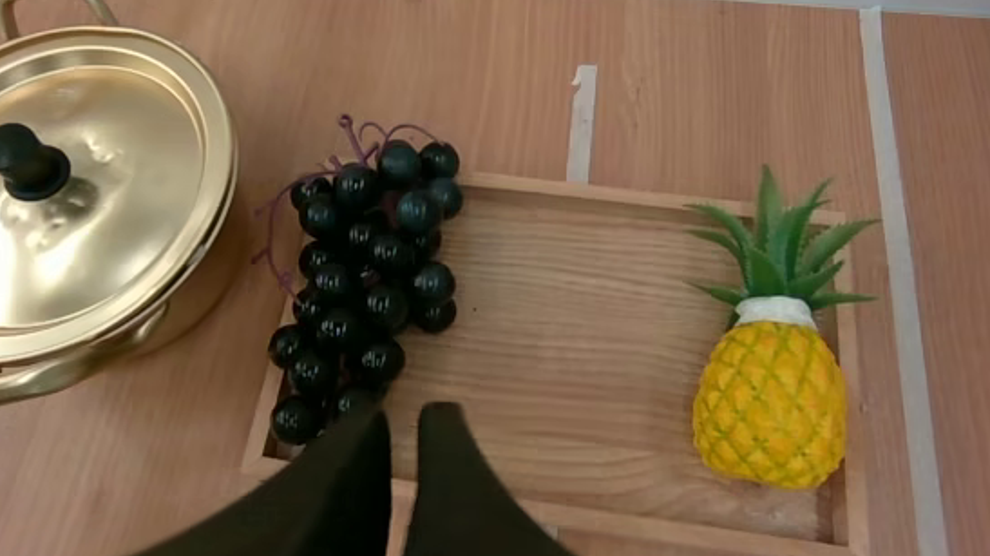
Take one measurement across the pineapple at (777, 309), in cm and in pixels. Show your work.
Physical size ≈ 11.0 cm
Opposite edges: (765, 482), (784, 210)
Size in pixels = √((784 − 765)² + (482 − 210)²) = 273 px
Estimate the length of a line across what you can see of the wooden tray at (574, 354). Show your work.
Physical size ≈ 15.8 cm
Opposite edges: (619, 535), (670, 196)
Size in pixels = √((670 − 619)² + (535 − 196)²) = 343 px
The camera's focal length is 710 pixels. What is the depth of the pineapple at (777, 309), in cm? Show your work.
Depth = focal length × physical size / size in pixels = 710 × 11.0 / 273 = 28.6 cm
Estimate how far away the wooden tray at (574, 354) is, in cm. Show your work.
Depth = focal length × physical size / size in pixels = 710 × 15.8 / 343 = 32.7 cm
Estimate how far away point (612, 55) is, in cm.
41.5
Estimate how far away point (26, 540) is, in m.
0.32
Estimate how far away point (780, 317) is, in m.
0.28
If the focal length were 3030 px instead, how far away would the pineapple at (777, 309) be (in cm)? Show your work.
Depth = focal length × physical size / size in pixels = 3030 × 11.0 / 273 = 122.1 cm
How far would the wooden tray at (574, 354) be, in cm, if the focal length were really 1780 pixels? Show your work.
Depth = focal length × physical size / size in pixels = 1780 × 15.8 / 343 = 82.0 cm
